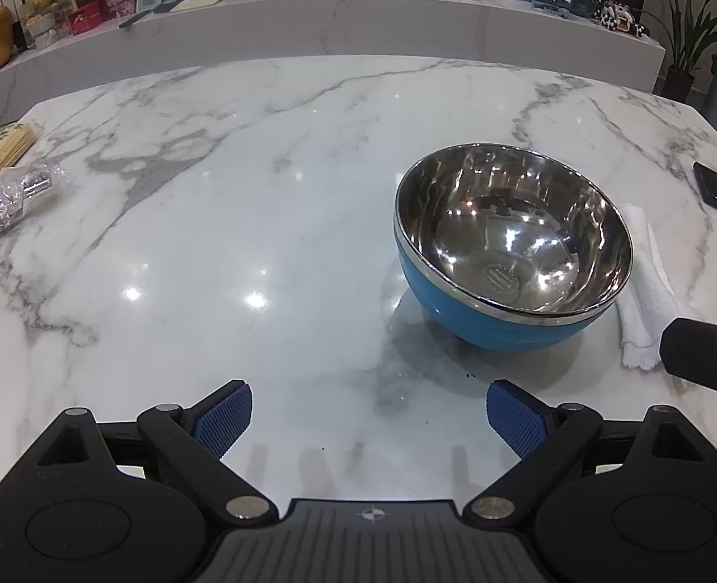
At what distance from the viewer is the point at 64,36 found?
4.284 feet

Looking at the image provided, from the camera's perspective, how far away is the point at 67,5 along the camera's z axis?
4.022 ft

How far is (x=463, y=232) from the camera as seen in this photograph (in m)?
0.238

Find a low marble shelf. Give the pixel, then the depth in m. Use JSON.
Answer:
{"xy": [307, 26], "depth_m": 1.248}

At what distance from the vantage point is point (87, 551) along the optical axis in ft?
0.140

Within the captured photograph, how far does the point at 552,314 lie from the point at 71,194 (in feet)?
1.393

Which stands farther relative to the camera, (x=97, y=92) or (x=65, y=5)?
(x=65, y=5)

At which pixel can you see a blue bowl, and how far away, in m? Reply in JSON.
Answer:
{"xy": [507, 250], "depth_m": 0.240}

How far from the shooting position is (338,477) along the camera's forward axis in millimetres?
190

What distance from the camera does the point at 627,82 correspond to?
49.50 inches

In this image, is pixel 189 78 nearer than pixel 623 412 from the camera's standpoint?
No

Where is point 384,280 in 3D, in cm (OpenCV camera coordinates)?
(1.6, -0.7, 26.5)

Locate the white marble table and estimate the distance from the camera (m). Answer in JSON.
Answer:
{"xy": [250, 193], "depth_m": 0.322}

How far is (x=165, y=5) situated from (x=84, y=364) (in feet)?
5.460

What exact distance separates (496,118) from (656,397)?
1.048 feet

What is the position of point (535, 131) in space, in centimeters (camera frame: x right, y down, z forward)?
(18.4, -16.7, 38.7)

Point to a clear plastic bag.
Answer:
(5, 205)

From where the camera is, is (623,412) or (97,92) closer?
(623,412)

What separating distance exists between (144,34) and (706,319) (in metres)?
1.786

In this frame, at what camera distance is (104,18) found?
134.2 centimetres

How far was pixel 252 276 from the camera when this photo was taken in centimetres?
27.0
